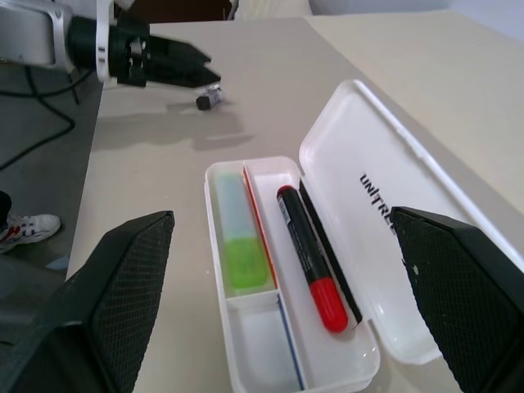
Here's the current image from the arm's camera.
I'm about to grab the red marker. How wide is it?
0.6 inches
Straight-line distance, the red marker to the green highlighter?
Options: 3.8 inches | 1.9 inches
1.9 inches
